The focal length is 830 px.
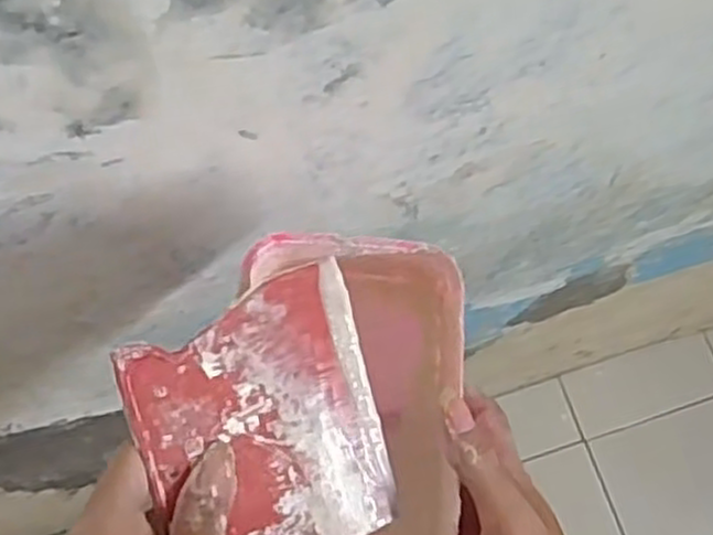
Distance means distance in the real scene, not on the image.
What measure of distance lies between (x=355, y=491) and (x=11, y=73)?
229 millimetres

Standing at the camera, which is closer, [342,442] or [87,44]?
[87,44]

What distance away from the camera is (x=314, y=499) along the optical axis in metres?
0.37

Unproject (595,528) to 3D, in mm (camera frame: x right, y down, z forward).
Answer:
(421, 460, 1438)

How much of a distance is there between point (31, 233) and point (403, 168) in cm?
22.0

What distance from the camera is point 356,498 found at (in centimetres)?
37.8

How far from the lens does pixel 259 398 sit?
1.166 ft

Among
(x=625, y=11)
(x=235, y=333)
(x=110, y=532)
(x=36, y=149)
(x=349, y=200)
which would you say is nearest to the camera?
(x=110, y=532)

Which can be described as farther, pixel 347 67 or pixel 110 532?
pixel 347 67

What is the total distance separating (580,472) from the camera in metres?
1.46

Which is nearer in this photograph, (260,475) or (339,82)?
(260,475)

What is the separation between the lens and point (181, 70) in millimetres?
368

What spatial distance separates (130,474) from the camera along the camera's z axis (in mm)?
324

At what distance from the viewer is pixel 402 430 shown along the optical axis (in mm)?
454

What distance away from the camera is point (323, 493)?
0.37 meters

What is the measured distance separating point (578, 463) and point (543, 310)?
23.75 inches

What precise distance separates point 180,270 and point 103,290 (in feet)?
0.17

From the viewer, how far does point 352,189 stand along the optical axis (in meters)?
0.53

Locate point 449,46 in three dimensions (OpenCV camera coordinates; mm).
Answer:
(47, -111, 417)

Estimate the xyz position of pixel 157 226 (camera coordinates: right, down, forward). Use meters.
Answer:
(-0.117, -0.024, 0.495)

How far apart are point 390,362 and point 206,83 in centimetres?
17.8

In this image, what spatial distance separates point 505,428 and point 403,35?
0.20 metres

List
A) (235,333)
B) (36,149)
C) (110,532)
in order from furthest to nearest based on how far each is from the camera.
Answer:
(36,149)
(235,333)
(110,532)
